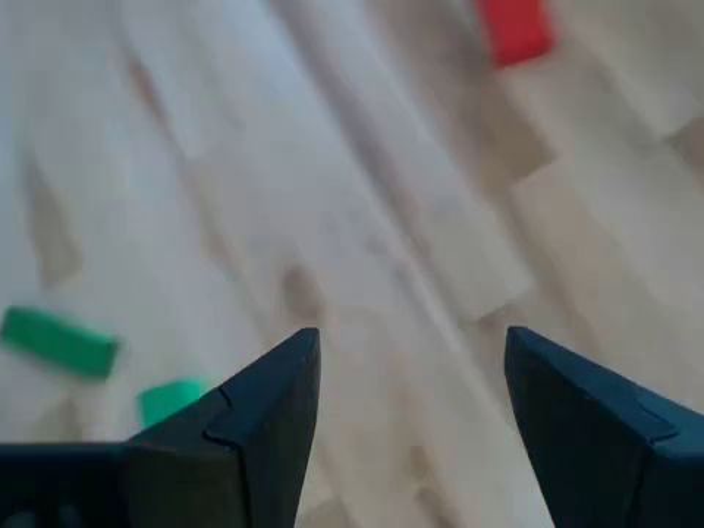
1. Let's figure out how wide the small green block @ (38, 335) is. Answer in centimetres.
2.5 centimetres
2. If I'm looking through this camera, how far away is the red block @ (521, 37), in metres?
0.240 metres
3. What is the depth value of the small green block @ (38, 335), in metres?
0.281 metres
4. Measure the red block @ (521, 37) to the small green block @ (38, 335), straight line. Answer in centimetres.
31.9 centimetres
